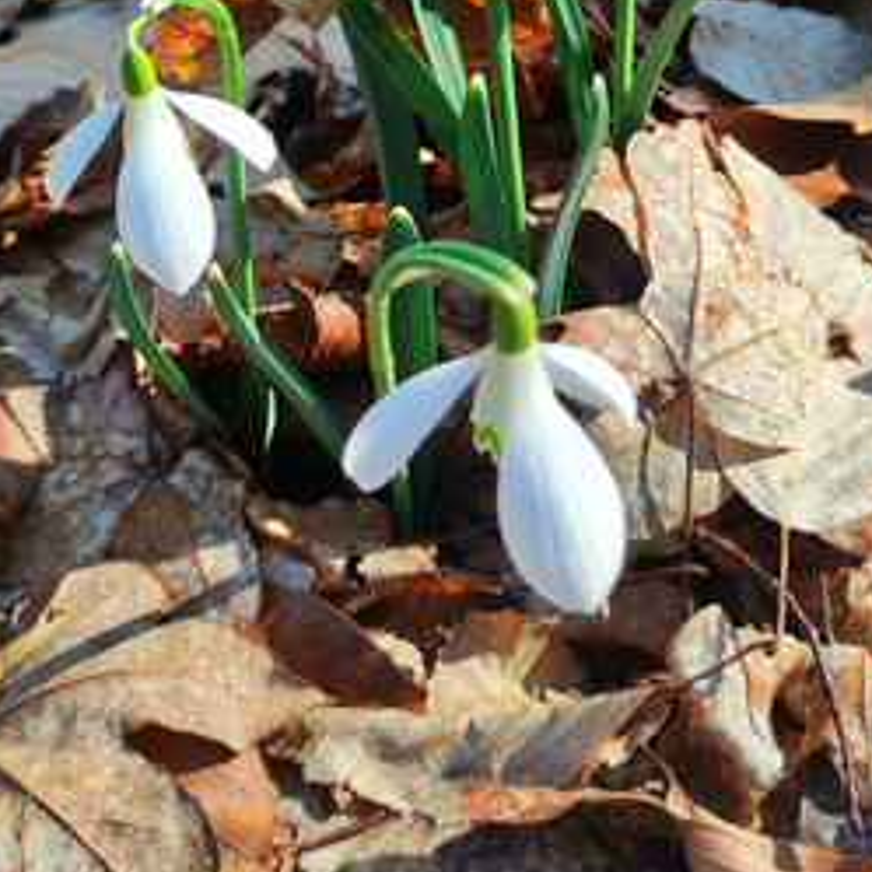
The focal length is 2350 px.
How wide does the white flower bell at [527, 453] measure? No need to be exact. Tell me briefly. It measures about 22 mm.
